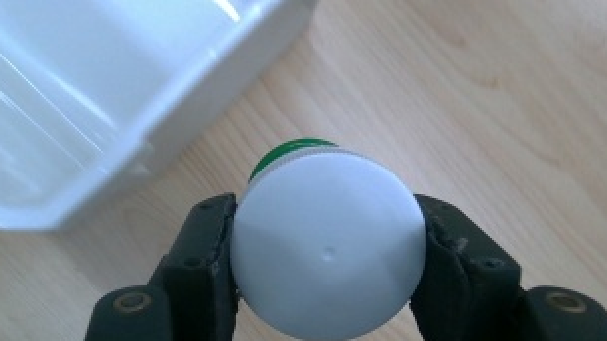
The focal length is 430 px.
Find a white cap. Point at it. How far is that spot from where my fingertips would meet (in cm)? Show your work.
Where the fingertips would meet: at (321, 231), depth ≈ 11.2 cm
White cap: at (330, 232), depth ≈ 8.6 cm
Forward = object depth - fingertip depth = 8.6 - 11.2 = -2.6 cm
Right of the fingertips ≈ 0.0 cm
Down from the fingertips ≈ -0.1 cm
Straight-line distance = √(forward² + right² + down²) = √((-2.6)² + 0.0² + (-0.1)²) = 2.6 cm
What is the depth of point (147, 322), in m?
0.07
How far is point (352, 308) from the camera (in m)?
0.09
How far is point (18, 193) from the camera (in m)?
0.26
